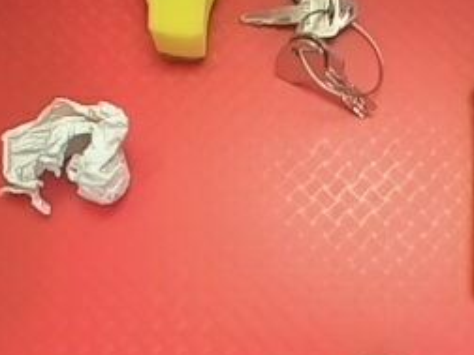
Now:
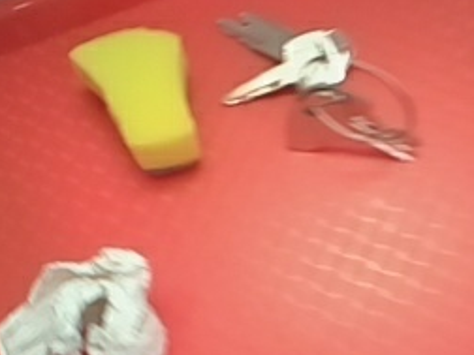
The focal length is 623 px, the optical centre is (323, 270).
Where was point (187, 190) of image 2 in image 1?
[186, 79]
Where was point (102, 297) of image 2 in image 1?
[88, 136]
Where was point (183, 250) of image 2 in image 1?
[165, 123]
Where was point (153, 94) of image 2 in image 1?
out of view
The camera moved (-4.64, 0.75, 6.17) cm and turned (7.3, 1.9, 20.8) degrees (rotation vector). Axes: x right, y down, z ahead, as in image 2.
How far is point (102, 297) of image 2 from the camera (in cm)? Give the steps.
In image 1: (88, 136)
Lens distortion: small
Without the rotation = (88, 136) rotated by (-7.3, -1.9, -20.8) degrees = (49, 310)
Disparity in x = 49 - 102 = -53 px
Pixels from centre = 49 - 323 = -274 px
Depth = (focal length * move right - pixels from centre * move ahead) / disparity = (623 * (-4.64) - (-274) * 6.17) / (-53) = (-2890.72 - (-1690.58)) / (-53) = -1200.14 / (-53) = 22.6 cm
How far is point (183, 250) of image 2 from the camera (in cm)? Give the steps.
In image 1: (165, 123)
Lens distortion: small
Without the rotation = (165, 123) rotated by (-7.3, -1.9, -20.8) degrees = (118, 270)
Disparity in x = 118 - 183 = -65 px
Pixels from centre = 118 - 323 = -205 px
Depth = (focal length * move right - pixels from centre * move ahead) / disparity = (623 * (-4.64) - (-205) * 6.17) / (-65) = (-2890.72 - (-1264.85)) / (-65) = -1625.87 / (-65) = 25.0 cm
